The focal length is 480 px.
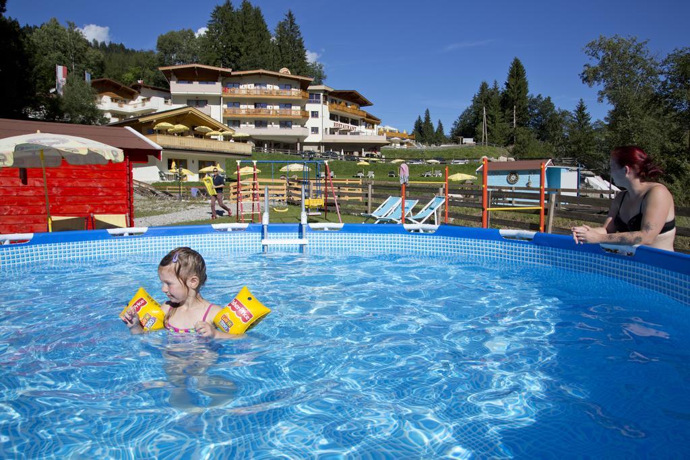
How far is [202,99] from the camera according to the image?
49.9m

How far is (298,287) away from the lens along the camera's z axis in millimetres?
6191

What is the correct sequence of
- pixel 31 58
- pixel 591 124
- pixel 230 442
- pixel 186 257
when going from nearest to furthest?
1. pixel 230 442
2. pixel 186 257
3. pixel 31 58
4. pixel 591 124

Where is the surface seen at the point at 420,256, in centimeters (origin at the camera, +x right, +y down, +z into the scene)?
(134, 46, 845)

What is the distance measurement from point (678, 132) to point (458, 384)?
23.6 m

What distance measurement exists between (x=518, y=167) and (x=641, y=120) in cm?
1327

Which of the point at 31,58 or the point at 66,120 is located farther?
the point at 66,120

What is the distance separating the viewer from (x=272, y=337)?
432cm

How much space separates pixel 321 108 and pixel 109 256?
49887mm

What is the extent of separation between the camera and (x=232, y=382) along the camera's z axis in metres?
3.36

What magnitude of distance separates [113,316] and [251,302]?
2.09 metres

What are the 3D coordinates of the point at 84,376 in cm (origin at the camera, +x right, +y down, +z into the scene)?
(-190, 107, 349)

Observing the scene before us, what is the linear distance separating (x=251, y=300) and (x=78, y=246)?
562 cm

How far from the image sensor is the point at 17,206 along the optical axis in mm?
9883

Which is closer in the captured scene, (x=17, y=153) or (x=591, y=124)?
(x=17, y=153)

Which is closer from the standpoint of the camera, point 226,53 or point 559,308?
point 559,308

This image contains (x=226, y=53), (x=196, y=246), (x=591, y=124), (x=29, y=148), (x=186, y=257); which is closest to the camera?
(x=186, y=257)

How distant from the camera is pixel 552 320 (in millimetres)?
4848

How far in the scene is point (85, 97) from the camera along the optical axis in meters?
37.7

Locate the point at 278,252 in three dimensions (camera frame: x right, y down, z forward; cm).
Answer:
(-120, 42, 866)

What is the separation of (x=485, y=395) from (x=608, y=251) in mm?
4139

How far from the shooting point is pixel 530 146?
6200 centimetres

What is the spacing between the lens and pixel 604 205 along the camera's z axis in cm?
943
